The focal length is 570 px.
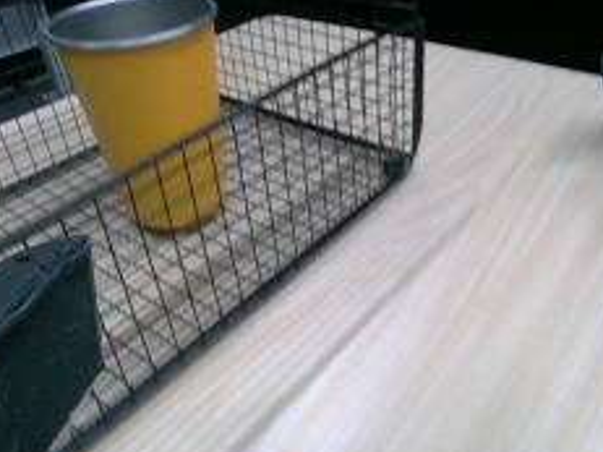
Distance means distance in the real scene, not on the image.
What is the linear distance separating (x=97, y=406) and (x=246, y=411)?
0.06 meters

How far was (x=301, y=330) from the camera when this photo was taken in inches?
10.76

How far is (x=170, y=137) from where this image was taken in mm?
287

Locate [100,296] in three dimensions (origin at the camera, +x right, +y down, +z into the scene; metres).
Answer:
(-0.105, 0.037, 0.299)

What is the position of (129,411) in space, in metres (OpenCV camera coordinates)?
(-0.073, 0.079, 0.243)

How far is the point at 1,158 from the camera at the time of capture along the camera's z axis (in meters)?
0.43

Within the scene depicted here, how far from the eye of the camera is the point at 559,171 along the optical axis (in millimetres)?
367

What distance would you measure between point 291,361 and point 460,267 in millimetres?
106

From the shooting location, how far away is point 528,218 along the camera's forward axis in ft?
1.08

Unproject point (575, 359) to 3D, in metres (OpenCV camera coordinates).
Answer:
(0.121, 0.059, 0.247)

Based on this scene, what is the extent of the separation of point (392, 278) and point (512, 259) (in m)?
0.07

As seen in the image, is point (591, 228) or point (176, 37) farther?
point (591, 228)

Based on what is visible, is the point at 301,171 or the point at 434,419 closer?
the point at 434,419

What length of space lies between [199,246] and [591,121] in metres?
0.30

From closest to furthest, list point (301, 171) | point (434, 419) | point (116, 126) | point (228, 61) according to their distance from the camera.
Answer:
point (434, 419), point (116, 126), point (301, 171), point (228, 61)

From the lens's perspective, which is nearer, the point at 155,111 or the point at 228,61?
the point at 155,111

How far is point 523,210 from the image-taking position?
0.34 m

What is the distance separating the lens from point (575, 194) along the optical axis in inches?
13.58

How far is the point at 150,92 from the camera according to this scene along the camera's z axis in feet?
0.88

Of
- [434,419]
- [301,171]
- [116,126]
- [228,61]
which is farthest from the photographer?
[228,61]

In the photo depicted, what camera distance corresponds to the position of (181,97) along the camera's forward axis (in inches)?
10.91

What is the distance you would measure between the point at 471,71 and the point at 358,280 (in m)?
0.29

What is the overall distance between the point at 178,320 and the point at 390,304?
10.5 cm
